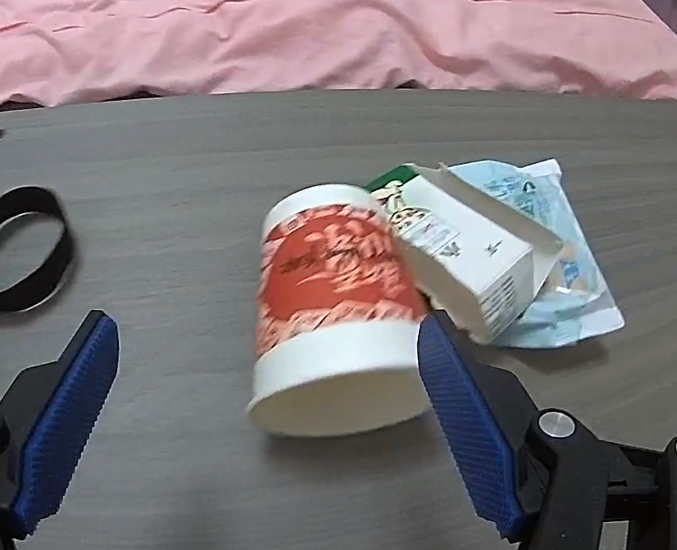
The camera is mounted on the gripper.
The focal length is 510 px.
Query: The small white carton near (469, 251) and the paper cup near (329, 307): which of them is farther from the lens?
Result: The small white carton is the more distant one.
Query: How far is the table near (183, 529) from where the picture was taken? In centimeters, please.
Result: I'd say 17.2 centimeters.
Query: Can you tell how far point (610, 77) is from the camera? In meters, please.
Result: Looks like 0.529 meters.
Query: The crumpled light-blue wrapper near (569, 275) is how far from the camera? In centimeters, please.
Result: Depth: 22.3 centimeters.
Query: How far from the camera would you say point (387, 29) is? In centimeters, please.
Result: Close to 46.1 centimeters.
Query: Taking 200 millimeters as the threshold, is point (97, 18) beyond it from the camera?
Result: Yes.
